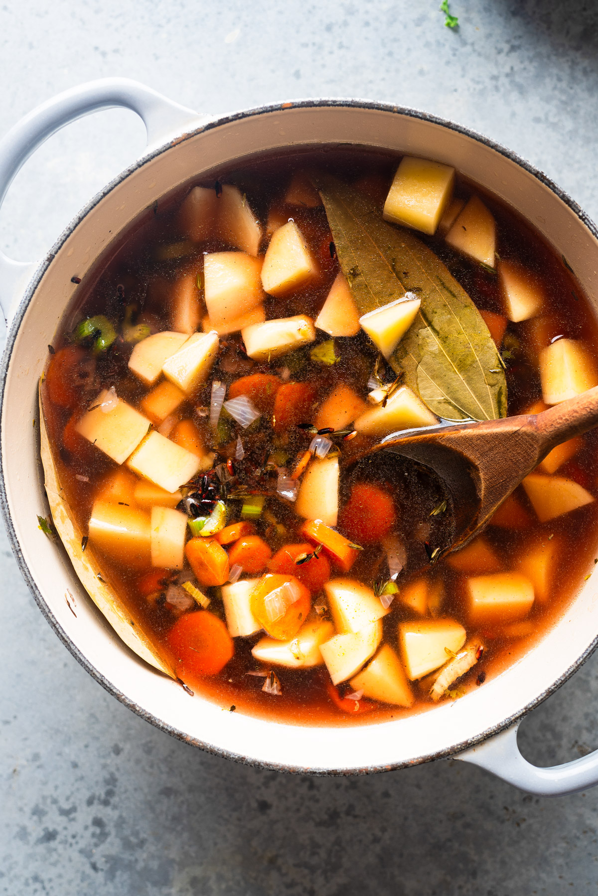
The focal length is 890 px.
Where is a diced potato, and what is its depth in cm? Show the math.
Pixel: (296, 647)
Edge pixels: (255, 659), (334, 634)
Apparent size = √((334 - 255)² + (659 - 634)²) = 83 px
Real size ≈ 3.0 cm
Depth = focal length · real size / apparent size = 890 · 3.0 / 83 = 32.2 cm
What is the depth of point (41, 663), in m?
0.351
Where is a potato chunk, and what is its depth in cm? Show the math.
Pixel: (395, 415)
Edge pixels: (354, 425), (428, 407)
Apparent size = √((428 - 354)² + (425 - 407)²) = 76 px
Real size ≈ 2.7 cm
Depth = focal length · real size / apparent size = 890 · 2.7 / 76 = 31.6 cm
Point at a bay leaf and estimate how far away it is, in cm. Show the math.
Pixel: (440, 318)
Edge pixels: (318, 173), (494, 418)
Apparent size = √((494 - 318)² + (418 - 173)²) = 302 px
Real size ≈ 10.6 cm
Depth = focal length · real size / apparent size = 890 · 10.6 / 302 = 31.2 cm
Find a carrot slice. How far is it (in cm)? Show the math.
Pixel: (280, 605)
Edge pixels: (271, 572), (289, 639)
Apparent size = √((289 - 271)² + (639 - 572)²) = 69 px
Real size ≈ 2.5 cm
Depth = focal length · real size / apparent size = 890 · 2.5 / 69 = 32.2 cm
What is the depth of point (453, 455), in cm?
29.8
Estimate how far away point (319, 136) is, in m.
0.312
